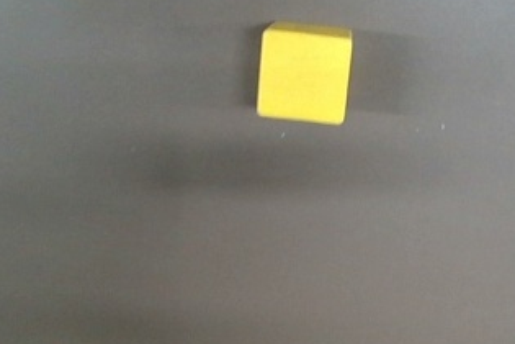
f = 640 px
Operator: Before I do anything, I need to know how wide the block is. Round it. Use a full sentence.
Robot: The span of the block from edge to edge is 2 inches.
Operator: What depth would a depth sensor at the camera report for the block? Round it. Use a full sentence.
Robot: The z-distance from the camera to the block is 14 inches.
